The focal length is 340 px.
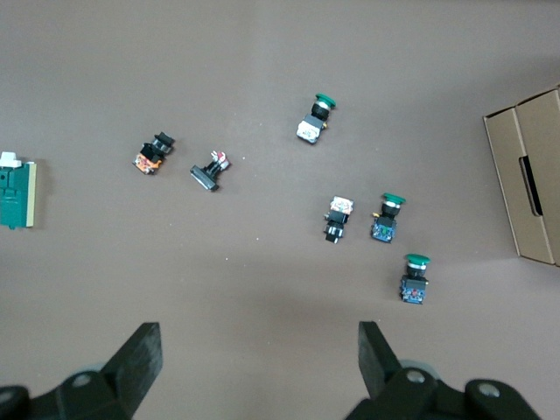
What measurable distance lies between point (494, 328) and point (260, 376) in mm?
417

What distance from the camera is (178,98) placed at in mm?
606

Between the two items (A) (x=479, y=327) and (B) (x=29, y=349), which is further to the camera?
(B) (x=29, y=349)

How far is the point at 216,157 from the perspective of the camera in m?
0.59

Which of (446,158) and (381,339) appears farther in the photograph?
(446,158)

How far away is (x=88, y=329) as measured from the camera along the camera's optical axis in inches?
25.49

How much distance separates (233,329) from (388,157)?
1.350 feet

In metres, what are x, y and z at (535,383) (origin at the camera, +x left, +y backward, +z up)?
(-0.427, -0.568, -0.291)

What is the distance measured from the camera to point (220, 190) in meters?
0.61

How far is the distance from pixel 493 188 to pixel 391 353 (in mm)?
545

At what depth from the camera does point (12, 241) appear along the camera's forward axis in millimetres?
654

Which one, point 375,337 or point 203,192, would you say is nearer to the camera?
point 375,337

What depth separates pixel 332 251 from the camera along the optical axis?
0.59m

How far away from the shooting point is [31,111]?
2.086 ft

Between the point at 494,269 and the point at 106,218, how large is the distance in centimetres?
69.7

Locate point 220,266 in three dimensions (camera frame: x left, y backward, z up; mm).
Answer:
(113, -614, -100)

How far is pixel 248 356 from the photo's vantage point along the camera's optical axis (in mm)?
617
